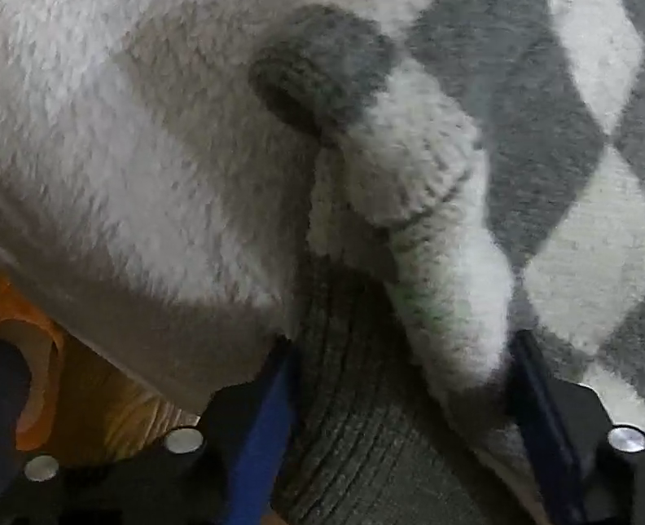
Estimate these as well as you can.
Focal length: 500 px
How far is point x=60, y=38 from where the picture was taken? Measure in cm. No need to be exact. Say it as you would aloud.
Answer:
nine centimetres
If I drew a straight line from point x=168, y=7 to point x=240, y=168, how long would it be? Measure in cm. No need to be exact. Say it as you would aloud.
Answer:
four centimetres
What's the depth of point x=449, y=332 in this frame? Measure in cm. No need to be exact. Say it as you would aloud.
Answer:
ten centimetres
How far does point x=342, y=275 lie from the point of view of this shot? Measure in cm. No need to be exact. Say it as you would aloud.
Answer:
eleven centimetres
